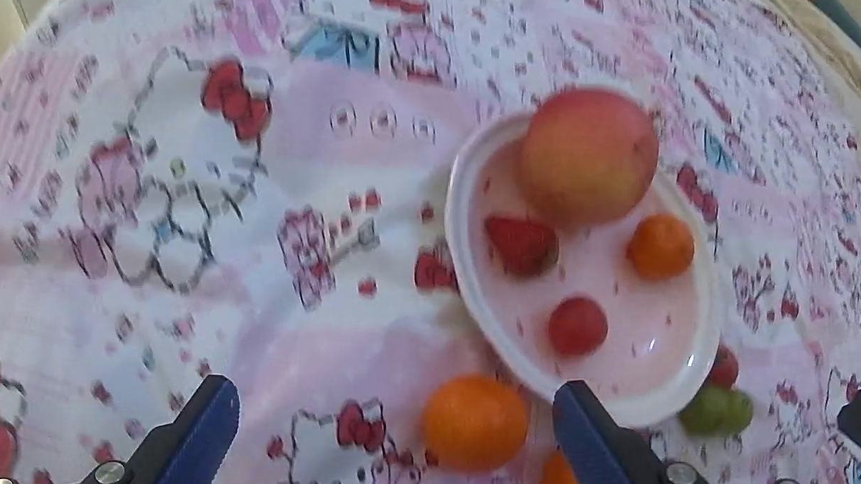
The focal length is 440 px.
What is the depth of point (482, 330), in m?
0.184
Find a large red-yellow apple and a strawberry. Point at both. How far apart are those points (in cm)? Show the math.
Large red-yellow apple: pixel (589, 145), depth ~ 19.1 cm
Strawberry: pixel (526, 247), depth ~ 20.9 cm
Gap across the image ~ 5.7 cm
Depth gap = 20.9 - 19.1 = 1.8 cm
Total distance = sqrt(gap across the image**2 + depth gap**2) = sqrt(5.7**2 + 1.8**2) = 6.0 cm
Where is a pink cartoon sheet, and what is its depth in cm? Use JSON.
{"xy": [201, 170], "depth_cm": 19.7}
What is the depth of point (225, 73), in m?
0.201
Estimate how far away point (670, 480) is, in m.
0.063
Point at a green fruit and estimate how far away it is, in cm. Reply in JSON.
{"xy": [715, 412], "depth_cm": 19.5}
